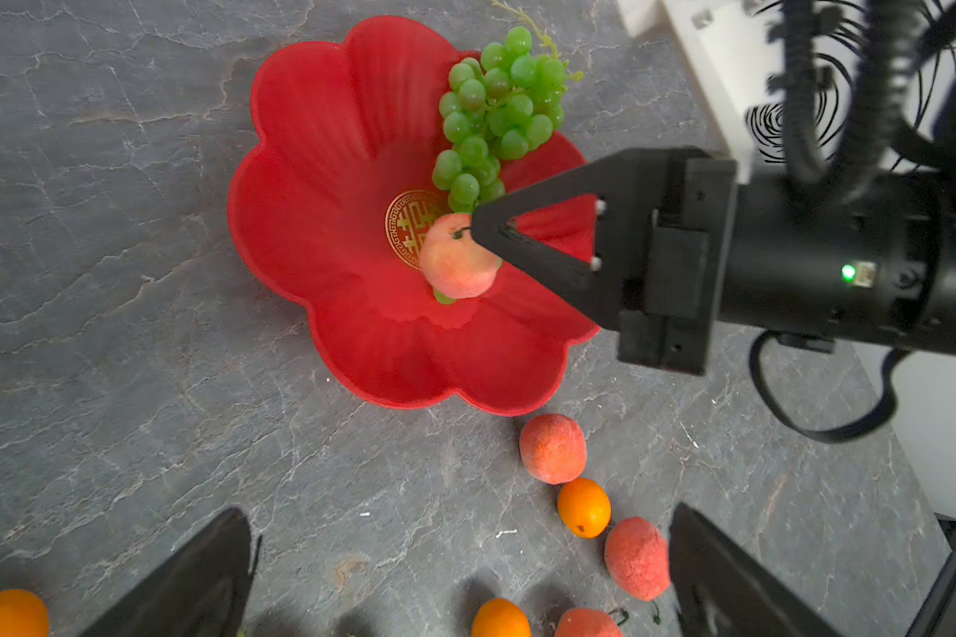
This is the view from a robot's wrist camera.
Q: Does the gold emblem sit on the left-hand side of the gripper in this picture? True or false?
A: true
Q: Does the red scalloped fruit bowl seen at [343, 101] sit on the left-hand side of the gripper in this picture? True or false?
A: true
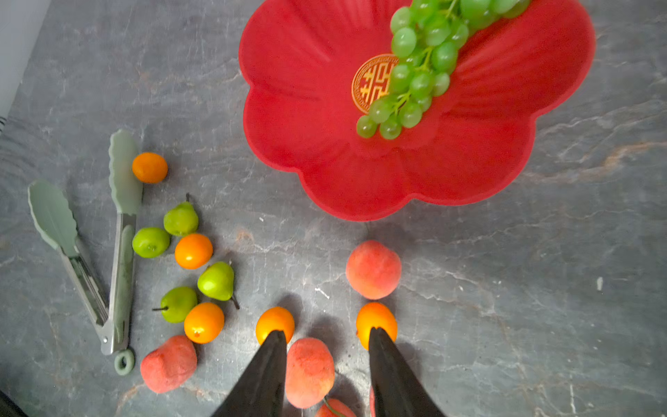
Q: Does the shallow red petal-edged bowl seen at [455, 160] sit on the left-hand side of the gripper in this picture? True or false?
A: false
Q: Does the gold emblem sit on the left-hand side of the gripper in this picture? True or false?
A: false
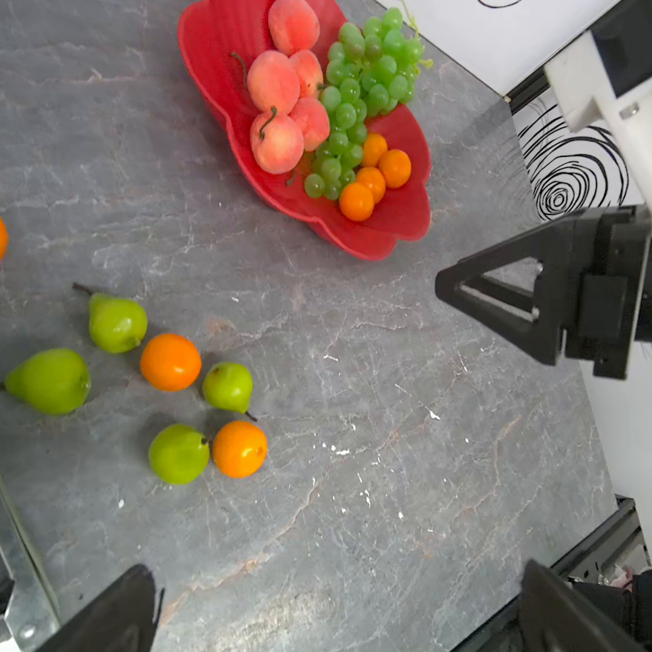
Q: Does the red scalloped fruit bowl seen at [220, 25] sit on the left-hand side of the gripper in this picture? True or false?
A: true
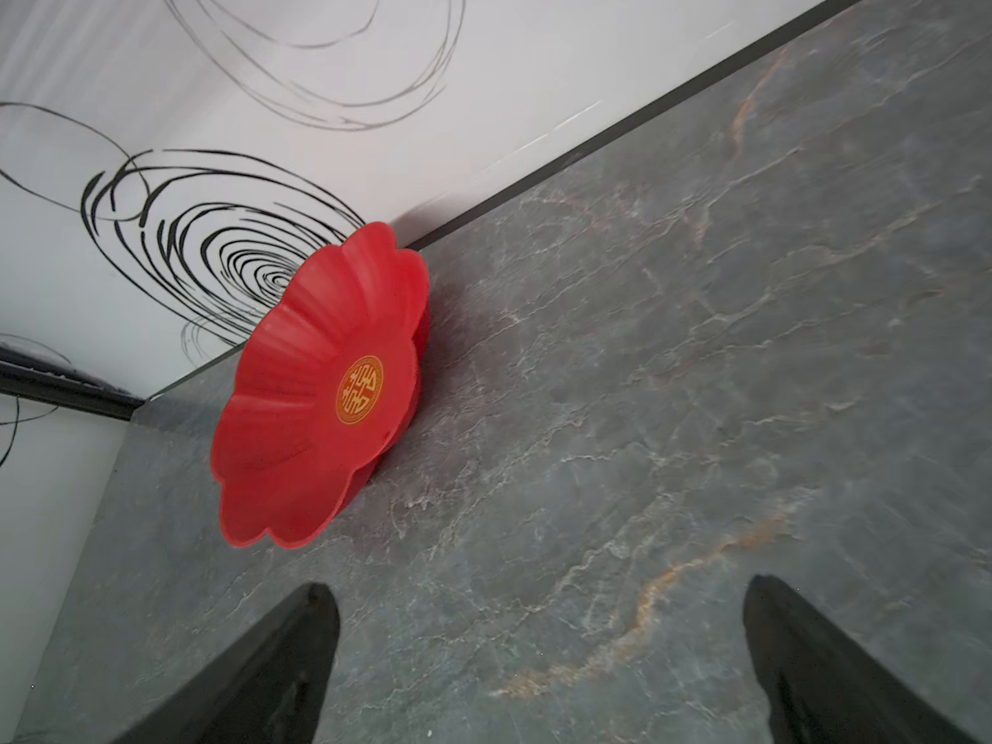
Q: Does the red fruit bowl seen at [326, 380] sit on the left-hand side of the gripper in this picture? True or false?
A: true
